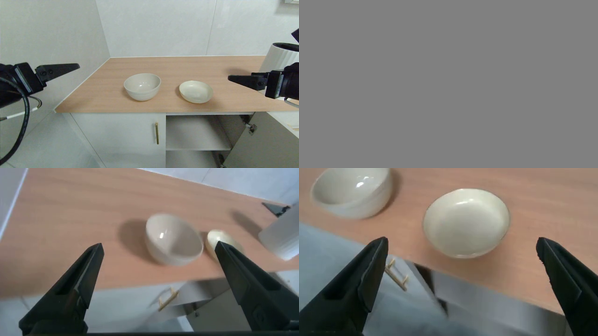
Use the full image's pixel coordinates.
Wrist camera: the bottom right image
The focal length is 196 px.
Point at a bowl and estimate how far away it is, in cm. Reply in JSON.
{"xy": [352, 185], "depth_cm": 41.0}
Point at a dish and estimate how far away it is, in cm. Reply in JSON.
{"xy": [466, 221], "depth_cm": 33.9}
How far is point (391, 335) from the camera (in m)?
0.99
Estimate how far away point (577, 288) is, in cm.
8.3
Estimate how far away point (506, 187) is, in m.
0.38
